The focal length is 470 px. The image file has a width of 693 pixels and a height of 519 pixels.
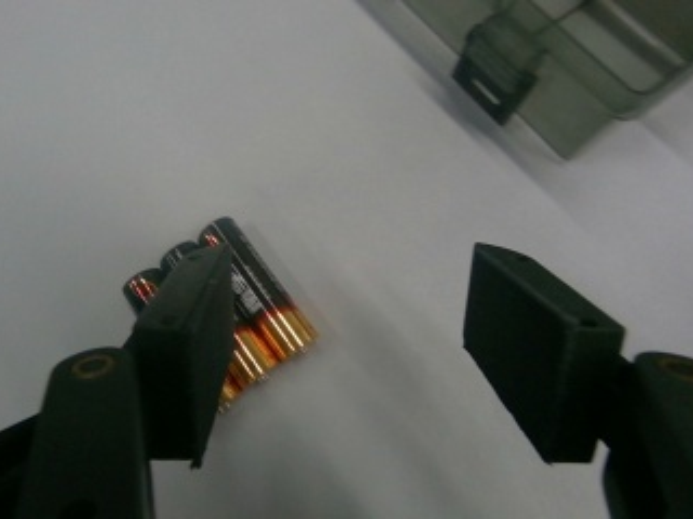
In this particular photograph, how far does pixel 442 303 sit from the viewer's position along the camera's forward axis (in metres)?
0.16

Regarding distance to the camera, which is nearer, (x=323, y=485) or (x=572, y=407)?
(x=572, y=407)

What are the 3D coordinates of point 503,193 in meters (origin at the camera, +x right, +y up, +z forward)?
(0.054, 0.023, 0.169)

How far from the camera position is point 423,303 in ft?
0.52

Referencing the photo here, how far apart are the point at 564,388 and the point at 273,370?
95 mm

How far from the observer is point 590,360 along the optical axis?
7.3 cm

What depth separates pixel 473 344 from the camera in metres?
0.10

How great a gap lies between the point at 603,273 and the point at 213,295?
5.32 inches

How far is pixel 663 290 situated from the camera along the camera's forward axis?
162 mm

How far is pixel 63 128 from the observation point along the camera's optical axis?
0.561ft

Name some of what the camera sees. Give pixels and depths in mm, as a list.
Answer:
- grey translucent compartment box [564,65]: 142 mm

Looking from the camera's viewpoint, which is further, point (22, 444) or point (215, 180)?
point (215, 180)

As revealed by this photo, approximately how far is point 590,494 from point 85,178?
196 millimetres

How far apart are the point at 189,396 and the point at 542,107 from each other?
0.15m

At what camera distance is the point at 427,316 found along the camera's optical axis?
15.6cm

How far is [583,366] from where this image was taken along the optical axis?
0.239 ft

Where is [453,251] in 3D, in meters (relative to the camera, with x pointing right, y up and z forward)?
(0.036, 0.003, 0.163)

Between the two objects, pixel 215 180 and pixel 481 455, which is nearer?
pixel 481 455
